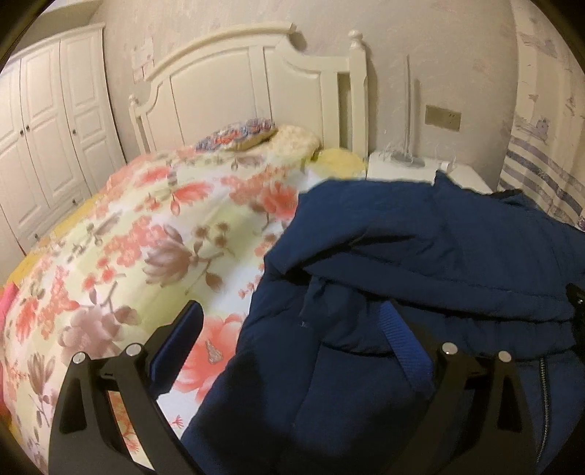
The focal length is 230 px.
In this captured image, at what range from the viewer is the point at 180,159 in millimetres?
357

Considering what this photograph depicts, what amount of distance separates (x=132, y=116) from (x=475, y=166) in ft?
7.145

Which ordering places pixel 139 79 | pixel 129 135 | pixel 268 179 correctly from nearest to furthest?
pixel 268 179 → pixel 139 79 → pixel 129 135

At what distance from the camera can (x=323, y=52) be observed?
2.360ft

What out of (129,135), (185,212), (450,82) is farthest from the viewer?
(129,135)

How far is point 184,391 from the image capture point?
0.418 ft

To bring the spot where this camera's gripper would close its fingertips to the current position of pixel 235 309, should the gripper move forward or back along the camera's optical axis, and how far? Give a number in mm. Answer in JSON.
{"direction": "forward", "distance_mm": 56}

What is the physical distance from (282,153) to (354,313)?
704 millimetres

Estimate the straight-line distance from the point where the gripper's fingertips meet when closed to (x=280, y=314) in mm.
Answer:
32

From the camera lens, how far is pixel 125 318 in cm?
14.4

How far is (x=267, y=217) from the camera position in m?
0.278

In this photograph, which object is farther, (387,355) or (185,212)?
(185,212)

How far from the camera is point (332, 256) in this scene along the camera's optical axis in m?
0.151

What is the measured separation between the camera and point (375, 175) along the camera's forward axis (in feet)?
2.394

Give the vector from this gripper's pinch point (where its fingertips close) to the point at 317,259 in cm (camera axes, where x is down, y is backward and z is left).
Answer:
(-2.1, -2.5, -1.8)

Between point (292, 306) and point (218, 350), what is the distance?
0.070m

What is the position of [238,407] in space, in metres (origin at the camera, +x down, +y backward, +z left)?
(0.099, -0.104, 0.031)

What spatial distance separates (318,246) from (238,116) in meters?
1.103

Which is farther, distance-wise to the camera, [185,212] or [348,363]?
[185,212]

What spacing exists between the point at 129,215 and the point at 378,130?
3.237 ft

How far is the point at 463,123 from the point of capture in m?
0.681

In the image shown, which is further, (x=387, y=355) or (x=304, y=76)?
(x=304, y=76)

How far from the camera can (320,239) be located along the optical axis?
15.8cm

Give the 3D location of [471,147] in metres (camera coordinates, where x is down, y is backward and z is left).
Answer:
(-0.428, -0.730, -0.830)

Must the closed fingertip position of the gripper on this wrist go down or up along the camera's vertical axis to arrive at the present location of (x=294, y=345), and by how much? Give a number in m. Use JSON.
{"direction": "down", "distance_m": 0.034}

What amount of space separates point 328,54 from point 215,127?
2.321ft

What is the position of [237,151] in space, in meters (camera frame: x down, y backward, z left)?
(-0.313, -0.734, 0.191)
